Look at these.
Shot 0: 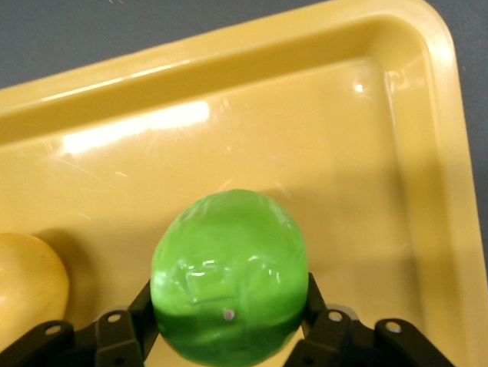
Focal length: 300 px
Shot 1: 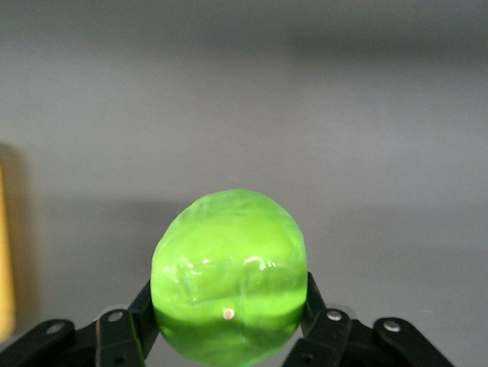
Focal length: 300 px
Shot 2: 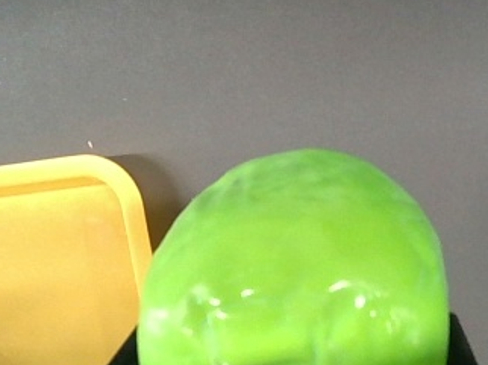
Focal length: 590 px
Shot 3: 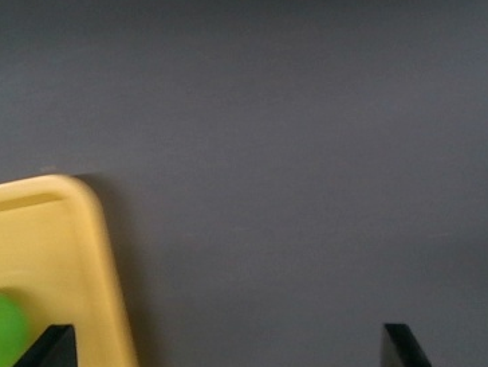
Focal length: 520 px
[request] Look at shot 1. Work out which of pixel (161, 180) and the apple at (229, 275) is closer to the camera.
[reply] apple at (229, 275)
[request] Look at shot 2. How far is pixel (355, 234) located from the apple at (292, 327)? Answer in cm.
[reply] 2.2
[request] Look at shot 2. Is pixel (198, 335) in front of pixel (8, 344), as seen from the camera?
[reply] Yes
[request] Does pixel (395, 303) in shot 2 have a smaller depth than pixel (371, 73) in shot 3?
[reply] Yes
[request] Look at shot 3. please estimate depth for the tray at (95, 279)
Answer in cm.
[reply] 43.6
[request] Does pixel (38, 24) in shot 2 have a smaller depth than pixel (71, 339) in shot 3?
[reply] No
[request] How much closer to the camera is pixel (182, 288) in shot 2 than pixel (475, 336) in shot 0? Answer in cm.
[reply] 4.1
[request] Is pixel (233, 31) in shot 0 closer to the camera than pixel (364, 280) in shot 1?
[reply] Yes
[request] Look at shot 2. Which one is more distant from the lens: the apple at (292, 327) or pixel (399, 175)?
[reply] pixel (399, 175)
